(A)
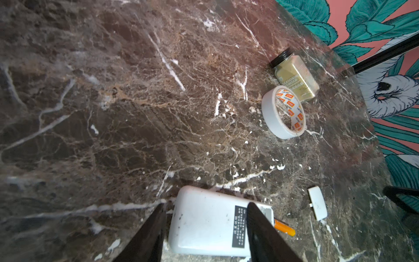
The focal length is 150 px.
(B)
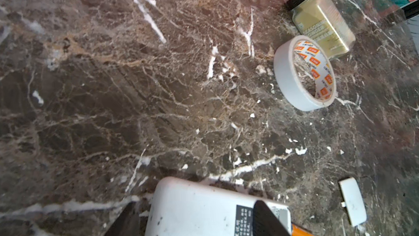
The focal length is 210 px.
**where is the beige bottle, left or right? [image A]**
right

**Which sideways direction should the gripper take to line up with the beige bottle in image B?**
right

